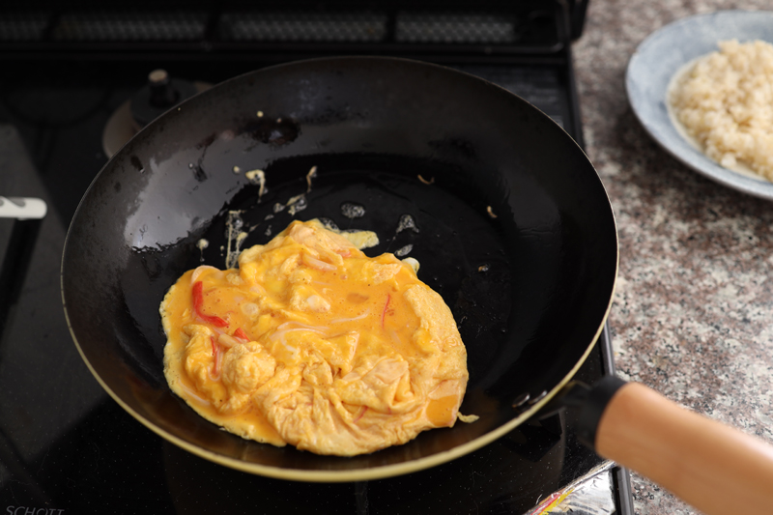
Q: Which is the far one, the omelette at pixel column 314, row 345 or the surface at column 340, row 223?
A: the surface at column 340, row 223
Q: Guess how far the surface at column 221, row 279 is from the lens. Give it in inches.
A: 15 inches
Q: Depth reading at the surface at column 686, row 111 (inches)?
A: 17 inches
Q: Measure how far the omelette at pixel column 314, row 345 and the surface at column 363, row 189 are from each other. Give it in inches.
A: 5 inches
